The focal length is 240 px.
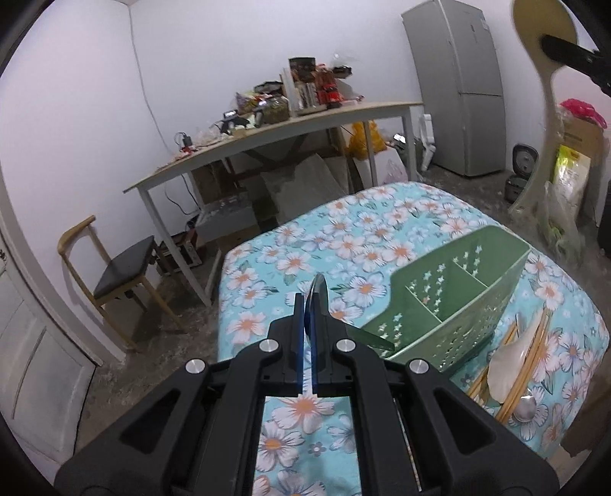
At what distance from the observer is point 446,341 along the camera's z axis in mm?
143

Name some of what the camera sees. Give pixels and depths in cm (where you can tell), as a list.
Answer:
- turquoise floral cloth [343,237]: 47.1 cm
- thin metal spoon [317,292]: 11.9 cm
- smooth cream rice paddle [512,366]
- beige paddle [542,20]
- green plastic utensil caddy [458,301]: 19.4 cm

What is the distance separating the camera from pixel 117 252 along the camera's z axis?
1073 millimetres

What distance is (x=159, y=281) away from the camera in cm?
144.5

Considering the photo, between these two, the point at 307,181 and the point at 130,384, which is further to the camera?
the point at 307,181

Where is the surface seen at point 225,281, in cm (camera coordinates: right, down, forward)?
(-16.8, 8.0, 45.6)

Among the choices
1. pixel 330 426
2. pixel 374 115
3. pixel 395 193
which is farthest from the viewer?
pixel 374 115

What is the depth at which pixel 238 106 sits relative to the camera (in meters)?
1.448

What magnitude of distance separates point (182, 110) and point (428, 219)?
84.96 inches

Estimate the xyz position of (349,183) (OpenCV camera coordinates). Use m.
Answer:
(0.269, -0.378, 1.448)

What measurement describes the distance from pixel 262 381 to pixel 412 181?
3.202 ft

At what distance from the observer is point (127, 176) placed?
4.180ft

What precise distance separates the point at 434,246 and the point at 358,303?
0.178m

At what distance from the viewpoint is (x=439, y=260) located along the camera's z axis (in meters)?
0.190

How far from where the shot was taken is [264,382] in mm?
64

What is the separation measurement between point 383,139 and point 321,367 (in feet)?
6.913

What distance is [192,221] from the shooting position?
185.6cm

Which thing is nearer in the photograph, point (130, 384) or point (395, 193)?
point (395, 193)
